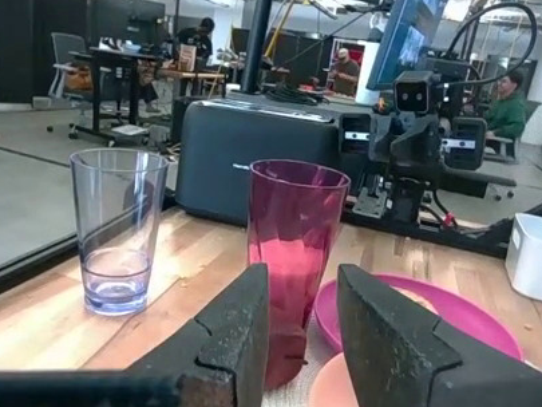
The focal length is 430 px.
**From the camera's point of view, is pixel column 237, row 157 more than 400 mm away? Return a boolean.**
true

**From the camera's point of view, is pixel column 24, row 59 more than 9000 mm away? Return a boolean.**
false

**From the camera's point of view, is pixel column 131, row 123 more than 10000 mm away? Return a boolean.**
false

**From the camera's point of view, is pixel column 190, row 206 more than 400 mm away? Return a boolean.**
true

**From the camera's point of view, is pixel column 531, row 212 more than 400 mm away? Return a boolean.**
true

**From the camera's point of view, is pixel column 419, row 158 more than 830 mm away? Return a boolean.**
false

